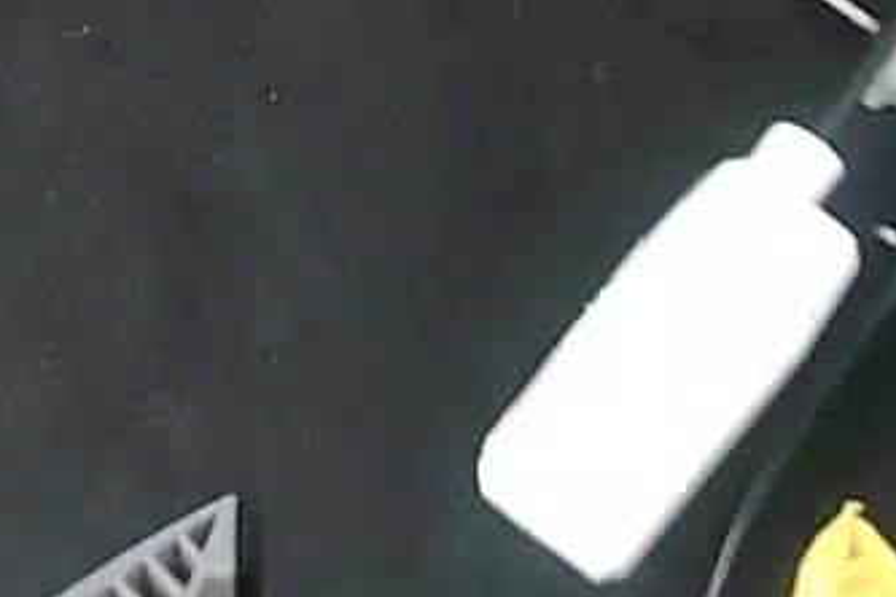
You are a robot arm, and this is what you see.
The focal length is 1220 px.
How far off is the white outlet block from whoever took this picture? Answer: 0.132 metres.
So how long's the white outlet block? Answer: 0.054 metres.
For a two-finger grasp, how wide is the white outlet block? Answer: 0.021 metres.
